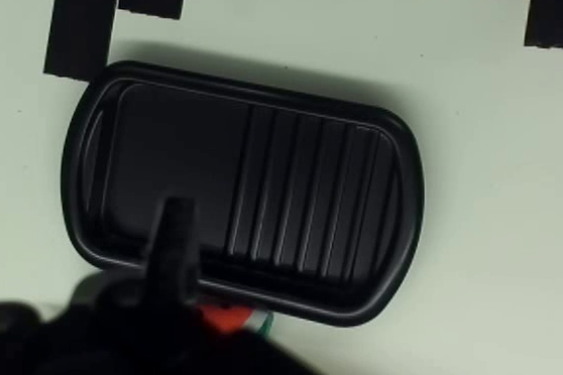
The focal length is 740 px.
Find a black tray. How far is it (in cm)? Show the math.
Pixel: (295, 166)
Opposite edges: (63, 158), (419, 228)
Span in the image = √((419 − 63)² + (228 − 158)²) = 363 px
Actual span ≈ 25.7 cm
Depth = focal length × actual span ÷ span in the image = 740 × 25.7 ÷ 363 = 52.4 cm
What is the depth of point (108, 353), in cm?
10.9
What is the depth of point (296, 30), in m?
0.533
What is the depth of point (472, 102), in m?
0.513
